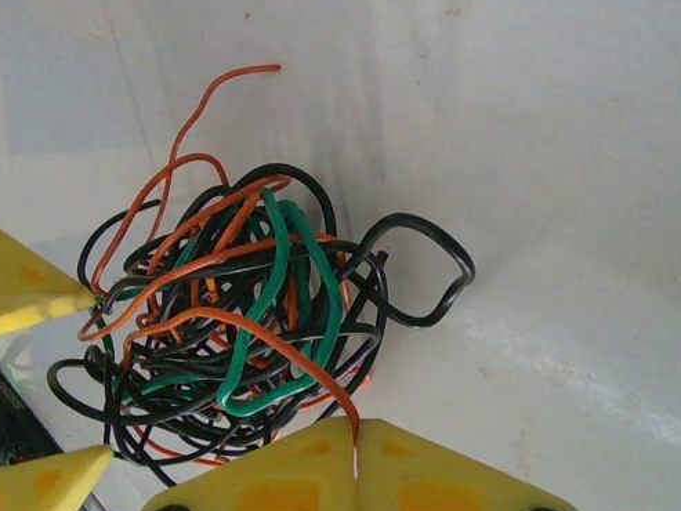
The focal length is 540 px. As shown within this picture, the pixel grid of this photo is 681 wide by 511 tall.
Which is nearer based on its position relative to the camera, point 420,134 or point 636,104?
point 636,104

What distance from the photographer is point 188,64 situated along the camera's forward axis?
0.187m

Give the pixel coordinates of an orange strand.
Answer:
(282, 345)

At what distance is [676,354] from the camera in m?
0.106

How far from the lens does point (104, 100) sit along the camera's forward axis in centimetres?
23.2

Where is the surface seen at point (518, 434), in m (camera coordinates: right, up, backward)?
(0.045, -0.045, -0.135)

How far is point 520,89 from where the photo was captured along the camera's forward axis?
114 millimetres

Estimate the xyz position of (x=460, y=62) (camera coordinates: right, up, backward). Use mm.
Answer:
(27, 43, -121)

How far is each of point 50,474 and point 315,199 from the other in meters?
0.098

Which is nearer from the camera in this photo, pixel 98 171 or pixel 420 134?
pixel 420 134

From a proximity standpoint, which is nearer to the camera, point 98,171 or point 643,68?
point 643,68

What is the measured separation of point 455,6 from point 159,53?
12.2 centimetres

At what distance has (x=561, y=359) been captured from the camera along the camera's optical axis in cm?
12.3

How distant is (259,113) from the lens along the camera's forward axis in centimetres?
17.0

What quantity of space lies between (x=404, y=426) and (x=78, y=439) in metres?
0.302

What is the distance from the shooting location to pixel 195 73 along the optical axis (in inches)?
7.32

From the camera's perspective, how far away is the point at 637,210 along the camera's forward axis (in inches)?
4.11

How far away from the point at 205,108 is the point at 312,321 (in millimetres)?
95
